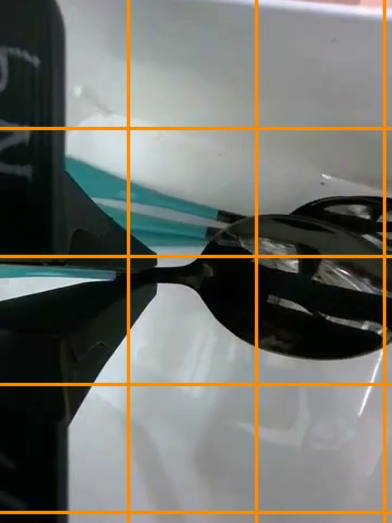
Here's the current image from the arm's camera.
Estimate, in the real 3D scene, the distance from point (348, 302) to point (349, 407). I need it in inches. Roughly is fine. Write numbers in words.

Two inches.

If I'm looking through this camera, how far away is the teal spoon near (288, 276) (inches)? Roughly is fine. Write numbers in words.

Four inches.

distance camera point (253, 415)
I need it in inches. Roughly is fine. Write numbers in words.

Five inches.

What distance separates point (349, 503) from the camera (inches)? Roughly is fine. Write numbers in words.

Five inches.

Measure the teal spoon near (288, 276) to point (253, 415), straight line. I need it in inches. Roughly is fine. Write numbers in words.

Three inches.

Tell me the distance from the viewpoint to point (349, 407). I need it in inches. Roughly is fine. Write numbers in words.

Five inches.

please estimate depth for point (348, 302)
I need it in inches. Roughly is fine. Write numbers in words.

Four inches.

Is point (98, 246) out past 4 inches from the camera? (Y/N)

N.

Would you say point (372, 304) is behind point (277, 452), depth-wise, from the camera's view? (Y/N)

N.

